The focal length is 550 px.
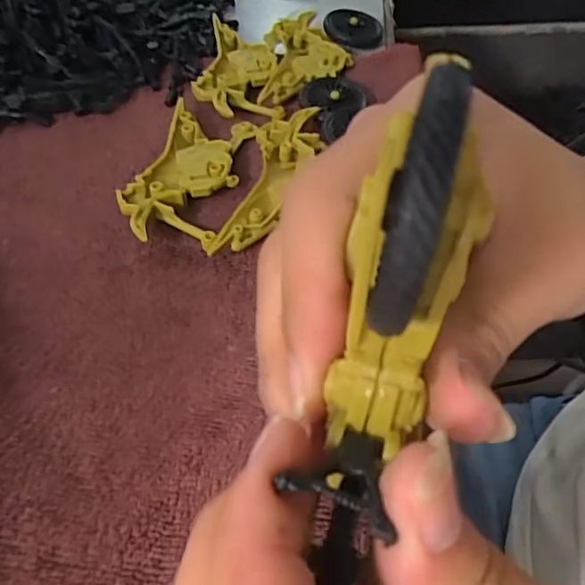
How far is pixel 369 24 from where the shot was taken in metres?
0.362

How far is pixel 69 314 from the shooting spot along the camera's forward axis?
23.3 centimetres

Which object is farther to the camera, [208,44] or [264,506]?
[208,44]

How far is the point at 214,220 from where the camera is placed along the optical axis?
0.266 metres

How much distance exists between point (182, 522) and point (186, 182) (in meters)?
0.157

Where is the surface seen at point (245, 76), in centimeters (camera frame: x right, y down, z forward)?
(-2.8, -12.7, 32.6)

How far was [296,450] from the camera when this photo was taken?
92mm

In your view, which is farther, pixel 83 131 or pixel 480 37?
pixel 480 37

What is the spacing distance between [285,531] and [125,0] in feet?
1.260

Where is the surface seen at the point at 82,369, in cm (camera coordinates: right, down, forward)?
(-8.2, 3.0, 21.7)

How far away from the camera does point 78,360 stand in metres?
0.219

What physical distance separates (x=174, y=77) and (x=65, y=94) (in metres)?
0.064

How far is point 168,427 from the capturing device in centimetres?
20.0

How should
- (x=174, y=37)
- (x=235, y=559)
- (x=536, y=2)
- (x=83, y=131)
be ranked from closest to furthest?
1. (x=235, y=559)
2. (x=83, y=131)
3. (x=174, y=37)
4. (x=536, y=2)

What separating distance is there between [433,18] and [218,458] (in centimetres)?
107.2

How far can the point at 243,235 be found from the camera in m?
0.246

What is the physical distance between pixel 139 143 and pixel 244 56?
90mm

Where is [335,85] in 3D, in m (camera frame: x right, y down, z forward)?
(0.025, -0.119, 0.317)

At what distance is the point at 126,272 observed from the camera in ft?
0.810

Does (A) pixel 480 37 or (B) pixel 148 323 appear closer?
(B) pixel 148 323

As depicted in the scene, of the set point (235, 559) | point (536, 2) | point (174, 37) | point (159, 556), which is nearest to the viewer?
point (235, 559)

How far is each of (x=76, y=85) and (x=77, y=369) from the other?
192 millimetres

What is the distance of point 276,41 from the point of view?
36.1cm
